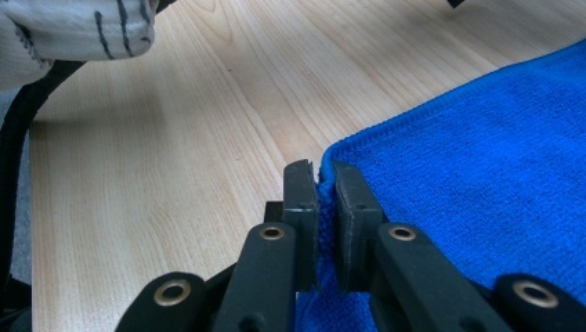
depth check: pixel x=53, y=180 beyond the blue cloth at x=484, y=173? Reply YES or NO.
YES
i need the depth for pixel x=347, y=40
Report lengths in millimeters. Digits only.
189
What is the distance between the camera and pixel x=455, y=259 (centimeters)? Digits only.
9.6
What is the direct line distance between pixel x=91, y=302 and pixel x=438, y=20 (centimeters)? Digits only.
24.1
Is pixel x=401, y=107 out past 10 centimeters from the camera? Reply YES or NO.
YES
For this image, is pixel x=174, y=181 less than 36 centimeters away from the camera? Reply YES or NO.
YES
